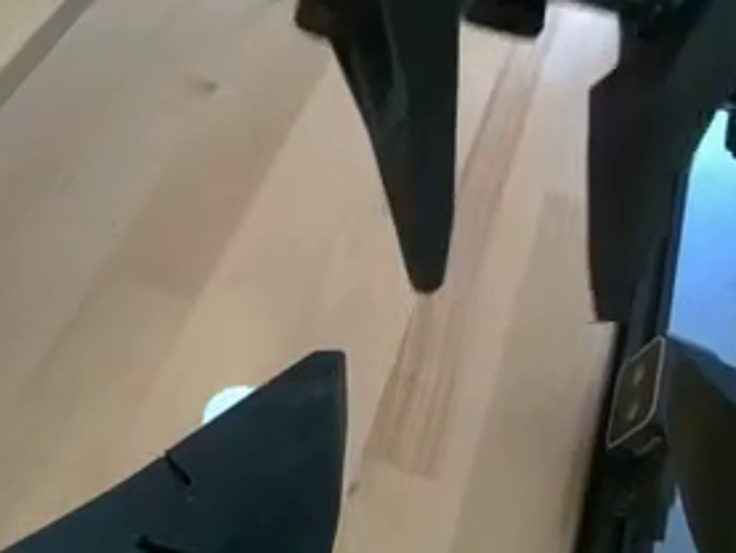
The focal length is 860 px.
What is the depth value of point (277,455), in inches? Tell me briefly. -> It's roughly 3.1 in from the lens.
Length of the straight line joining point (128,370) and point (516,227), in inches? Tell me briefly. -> Roughly 8.1 in.
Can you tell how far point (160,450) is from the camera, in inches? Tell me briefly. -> Estimated at 14.0 in.
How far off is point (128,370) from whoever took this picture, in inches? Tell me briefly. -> It's 14.7 in away.
